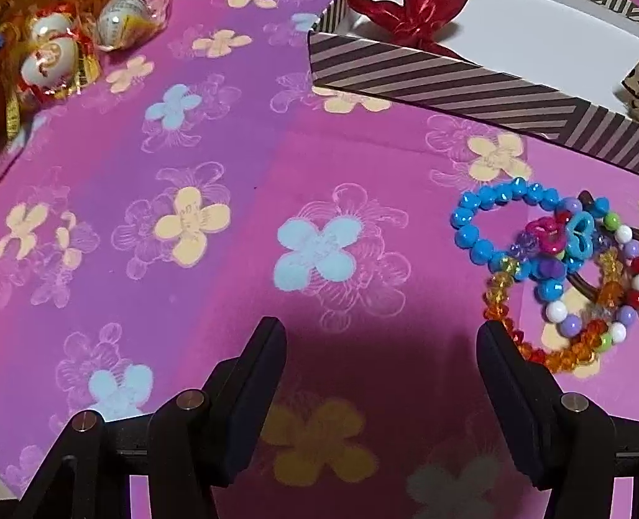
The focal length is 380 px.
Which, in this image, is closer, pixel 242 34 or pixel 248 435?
pixel 248 435

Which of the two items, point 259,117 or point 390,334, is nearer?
point 390,334

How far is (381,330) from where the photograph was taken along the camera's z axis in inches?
5.72

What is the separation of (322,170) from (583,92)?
0.627ft

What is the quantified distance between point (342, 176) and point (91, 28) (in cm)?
25.4

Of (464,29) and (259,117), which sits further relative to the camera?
(464,29)

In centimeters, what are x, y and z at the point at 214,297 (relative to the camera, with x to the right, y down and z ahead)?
(-4.5, 1.6, 15.7)

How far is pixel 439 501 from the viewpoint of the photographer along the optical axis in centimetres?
11.4

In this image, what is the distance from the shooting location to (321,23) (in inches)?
7.19

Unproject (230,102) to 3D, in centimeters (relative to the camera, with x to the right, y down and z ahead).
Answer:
(-5.5, -9.1, 20.9)

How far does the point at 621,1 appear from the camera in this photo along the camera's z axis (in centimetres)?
21.8

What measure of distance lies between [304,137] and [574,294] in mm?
153

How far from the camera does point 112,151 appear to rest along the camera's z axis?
0.20 metres

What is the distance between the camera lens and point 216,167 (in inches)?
7.38

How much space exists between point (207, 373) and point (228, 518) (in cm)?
5.8

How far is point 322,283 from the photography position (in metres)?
0.16

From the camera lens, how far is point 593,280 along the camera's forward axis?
0.14 meters
